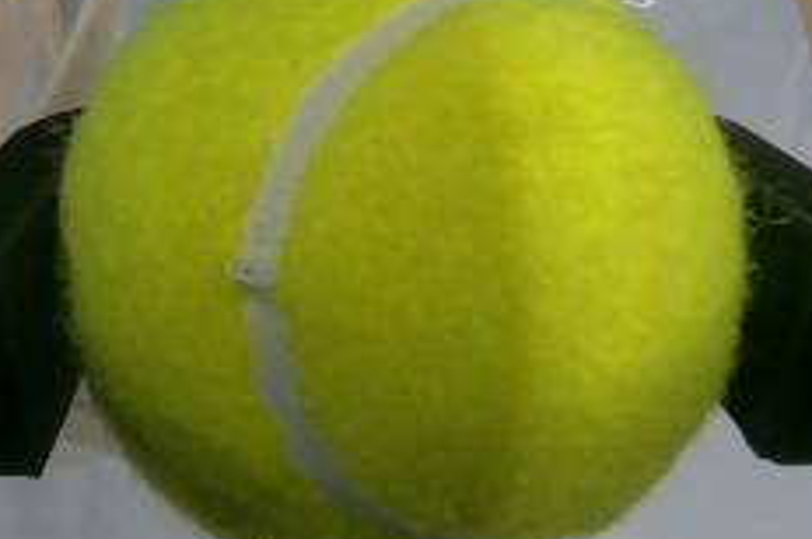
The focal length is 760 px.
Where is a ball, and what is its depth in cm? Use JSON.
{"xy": [400, 239], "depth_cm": 6.0}
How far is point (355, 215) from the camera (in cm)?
6.0
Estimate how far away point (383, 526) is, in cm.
6.5
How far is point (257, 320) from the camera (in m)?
0.062
